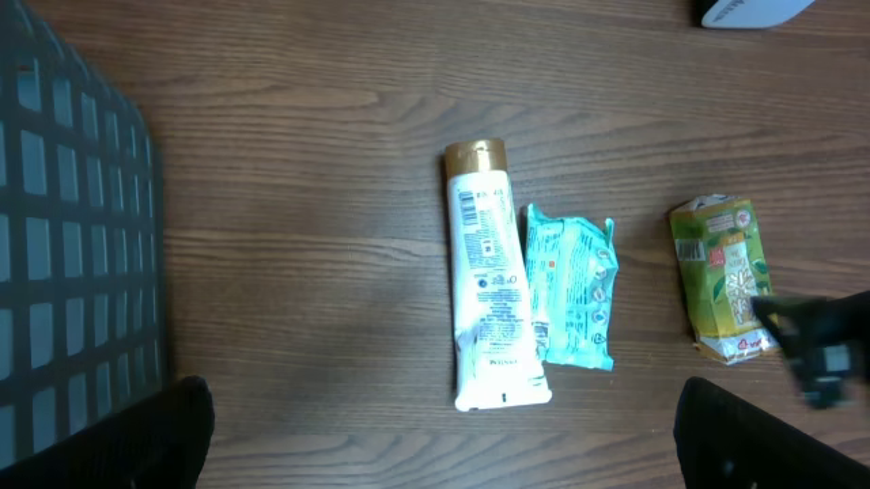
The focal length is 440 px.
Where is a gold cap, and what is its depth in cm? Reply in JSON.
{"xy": [472, 156], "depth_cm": 33.2}
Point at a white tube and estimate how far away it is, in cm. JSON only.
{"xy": [499, 371], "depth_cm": 34.0}
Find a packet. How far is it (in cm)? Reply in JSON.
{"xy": [572, 265], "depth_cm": 35.6}
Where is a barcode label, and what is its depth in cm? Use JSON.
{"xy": [689, 246], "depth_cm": 37.5}
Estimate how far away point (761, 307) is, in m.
0.297
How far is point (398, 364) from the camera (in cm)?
36.3
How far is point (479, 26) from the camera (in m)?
0.380
